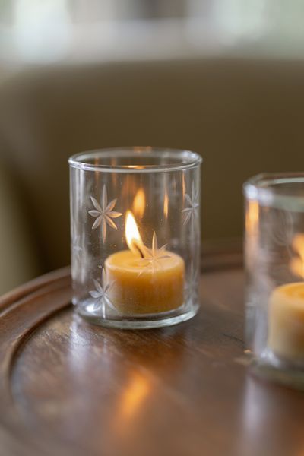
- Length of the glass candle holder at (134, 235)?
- It's about 0.082 m long.
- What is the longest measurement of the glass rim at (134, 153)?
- around 0.065 m
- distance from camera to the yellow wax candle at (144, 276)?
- It's 0.475 m away.
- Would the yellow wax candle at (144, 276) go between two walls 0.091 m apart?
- yes
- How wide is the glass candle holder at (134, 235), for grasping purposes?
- Best guess: 0.058 m.
